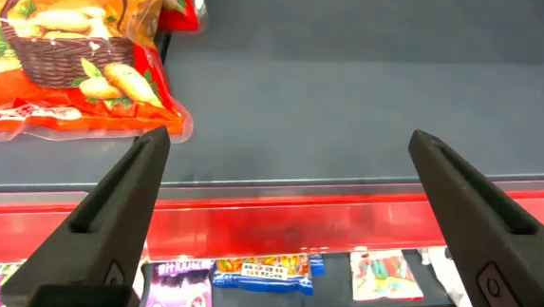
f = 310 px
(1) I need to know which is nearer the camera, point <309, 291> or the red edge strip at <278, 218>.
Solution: The red edge strip at <278, 218>
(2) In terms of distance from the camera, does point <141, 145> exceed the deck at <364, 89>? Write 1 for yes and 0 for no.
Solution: 0
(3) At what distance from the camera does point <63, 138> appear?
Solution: 19.1 centimetres
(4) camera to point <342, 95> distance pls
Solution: 24.0 centimetres
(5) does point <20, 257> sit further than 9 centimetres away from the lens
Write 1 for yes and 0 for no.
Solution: 1
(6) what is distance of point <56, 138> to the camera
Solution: 19.0 centimetres
